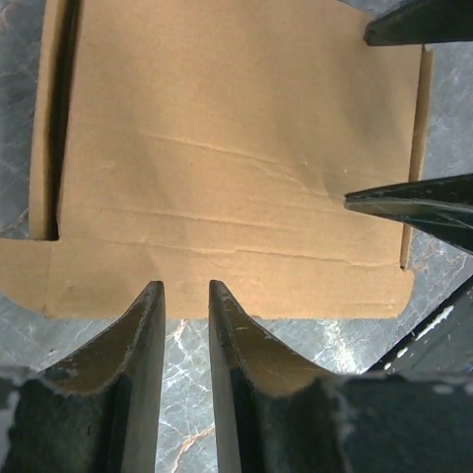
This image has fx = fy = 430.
Prompt: Compute the distance from the fingertips to the small cardboard box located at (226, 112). Use centimetres. Digits only.
Response: 8.4

